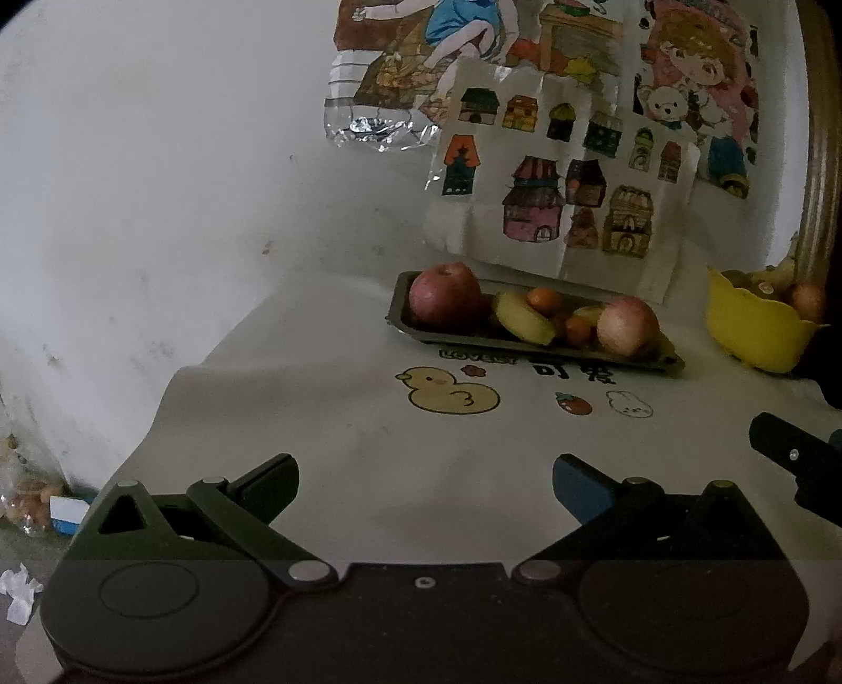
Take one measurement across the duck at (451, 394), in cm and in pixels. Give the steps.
Real size ≈ 6.9 cm
Edge pixels: (401, 381), (497, 406)
Size in pixels = √((497 - 401)² + (406 - 381)²) = 99 px
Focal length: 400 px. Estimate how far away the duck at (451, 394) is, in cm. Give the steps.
Distance = focal length × real size / size in pixels = 400 × 6.9 / 99 = 27.9 cm
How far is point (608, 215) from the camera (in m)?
0.46
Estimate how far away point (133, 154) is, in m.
0.40
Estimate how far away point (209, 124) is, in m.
0.40
